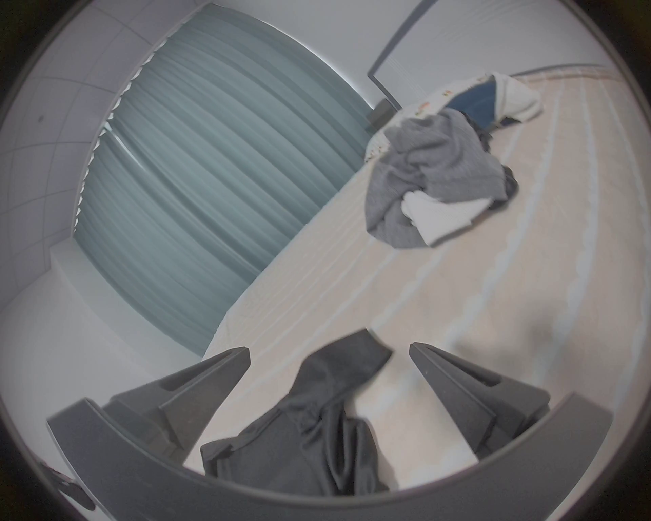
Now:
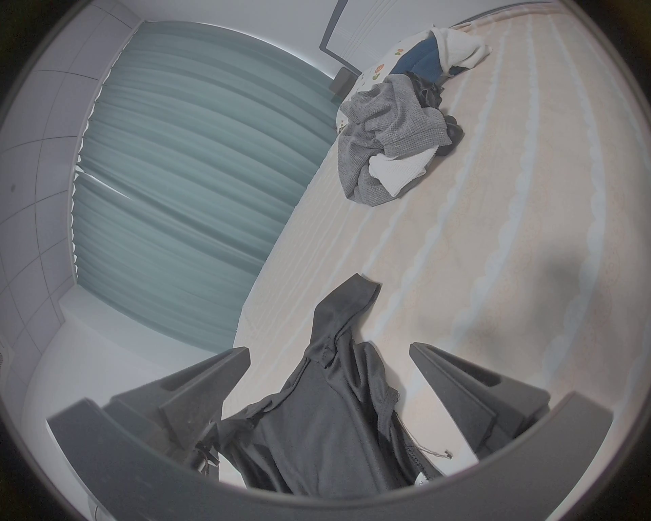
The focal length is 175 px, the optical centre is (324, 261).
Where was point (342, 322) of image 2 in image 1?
[336, 391]
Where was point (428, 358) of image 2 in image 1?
on the gripper
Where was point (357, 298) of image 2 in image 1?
[360, 362]
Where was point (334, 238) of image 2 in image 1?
[342, 273]
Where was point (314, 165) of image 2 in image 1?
[334, 188]
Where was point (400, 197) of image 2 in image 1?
[434, 246]
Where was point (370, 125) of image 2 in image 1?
[416, 156]
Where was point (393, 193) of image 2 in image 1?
[428, 241]
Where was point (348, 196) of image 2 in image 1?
[369, 230]
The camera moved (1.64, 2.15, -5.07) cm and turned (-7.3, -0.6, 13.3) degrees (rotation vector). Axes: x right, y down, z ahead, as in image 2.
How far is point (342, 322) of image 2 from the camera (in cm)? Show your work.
Match in image 1: (336, 391)
Lens distortion: too large to triangulate
Depth by eye ≈ 21.1 cm
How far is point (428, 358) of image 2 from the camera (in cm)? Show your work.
Match in image 1: it moves with the camera, so can't triangulate
Depth by eye ≈ 7.3 cm
